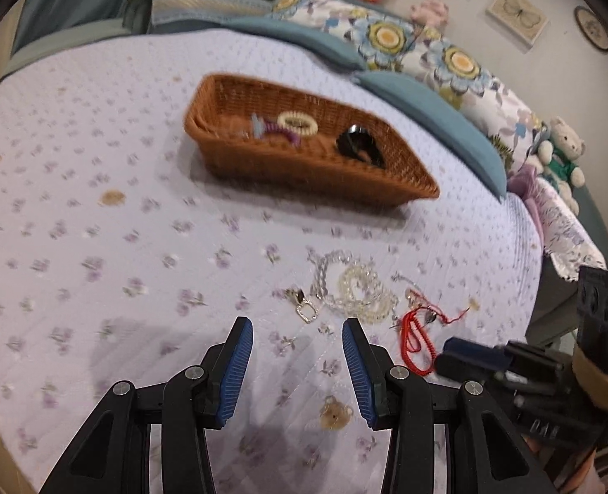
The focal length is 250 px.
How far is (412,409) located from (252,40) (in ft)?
3.40

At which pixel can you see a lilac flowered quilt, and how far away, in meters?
(98, 223), 0.144 meters

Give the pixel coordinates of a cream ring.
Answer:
[298, 122]

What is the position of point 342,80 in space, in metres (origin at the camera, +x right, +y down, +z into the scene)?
(0.127, -0.545, 0.698)

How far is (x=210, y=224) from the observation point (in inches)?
7.41

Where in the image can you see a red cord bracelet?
(416, 343)

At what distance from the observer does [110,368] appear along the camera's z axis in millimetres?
97

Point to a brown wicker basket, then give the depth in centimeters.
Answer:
[388, 184], 23.6 centimeters

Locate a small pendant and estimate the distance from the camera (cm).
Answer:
(306, 312), 17.6 cm

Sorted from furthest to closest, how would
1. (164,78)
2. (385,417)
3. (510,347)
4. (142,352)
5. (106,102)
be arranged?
(164,78)
(106,102)
(510,347)
(142,352)
(385,417)

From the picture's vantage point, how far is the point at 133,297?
128mm

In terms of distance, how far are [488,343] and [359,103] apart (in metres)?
0.64

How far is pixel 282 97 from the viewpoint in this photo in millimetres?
309

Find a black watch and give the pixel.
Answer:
(361, 146)

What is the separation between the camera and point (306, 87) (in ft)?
1.87

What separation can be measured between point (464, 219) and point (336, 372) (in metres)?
0.41

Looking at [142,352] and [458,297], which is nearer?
[142,352]

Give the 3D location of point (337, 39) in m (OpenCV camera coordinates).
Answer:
(0.130, -0.779, 0.718)

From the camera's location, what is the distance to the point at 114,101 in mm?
242

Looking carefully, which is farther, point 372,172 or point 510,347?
point 372,172

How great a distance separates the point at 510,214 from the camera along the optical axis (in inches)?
23.66

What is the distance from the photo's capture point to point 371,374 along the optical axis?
3.03 inches

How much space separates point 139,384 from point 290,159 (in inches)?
7.40
